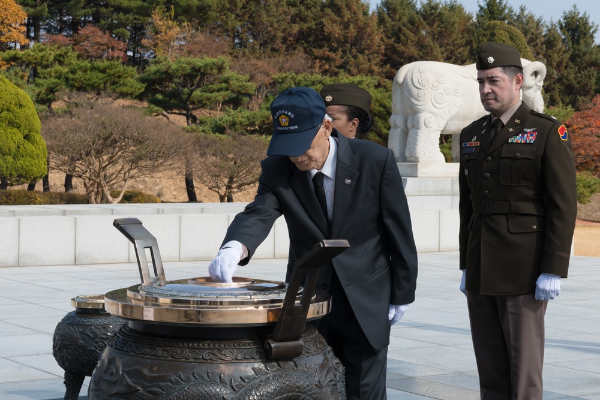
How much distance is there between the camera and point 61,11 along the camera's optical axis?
122 ft

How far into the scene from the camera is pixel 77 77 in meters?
26.5

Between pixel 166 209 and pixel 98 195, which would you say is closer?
pixel 166 209

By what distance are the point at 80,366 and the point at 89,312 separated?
251 mm

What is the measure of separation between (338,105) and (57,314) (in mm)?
3719

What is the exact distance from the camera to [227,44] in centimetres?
3591

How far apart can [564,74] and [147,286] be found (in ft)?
138

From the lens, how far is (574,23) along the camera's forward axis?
141ft

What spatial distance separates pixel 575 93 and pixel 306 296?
42.5m

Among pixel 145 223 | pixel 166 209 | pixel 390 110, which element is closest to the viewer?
pixel 145 223

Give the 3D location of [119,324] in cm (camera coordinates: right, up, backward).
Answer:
(-84, -58, -354)

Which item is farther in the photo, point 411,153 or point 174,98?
point 174,98

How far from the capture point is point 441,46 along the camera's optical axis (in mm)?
40969

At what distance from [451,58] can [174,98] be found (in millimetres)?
17934

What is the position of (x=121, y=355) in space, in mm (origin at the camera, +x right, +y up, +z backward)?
(-472, -411, -2021)

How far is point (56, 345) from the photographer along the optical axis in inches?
142

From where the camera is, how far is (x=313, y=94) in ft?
7.93

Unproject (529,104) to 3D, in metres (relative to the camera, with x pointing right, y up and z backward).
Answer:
(4.10, 1.72, -13.66)

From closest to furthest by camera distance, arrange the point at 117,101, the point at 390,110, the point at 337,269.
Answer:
the point at 337,269 < the point at 390,110 < the point at 117,101

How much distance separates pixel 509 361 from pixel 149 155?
62.3ft

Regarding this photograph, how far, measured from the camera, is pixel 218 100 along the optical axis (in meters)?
27.5

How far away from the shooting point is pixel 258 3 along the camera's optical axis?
39.5 m

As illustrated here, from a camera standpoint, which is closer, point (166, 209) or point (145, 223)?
point (145, 223)
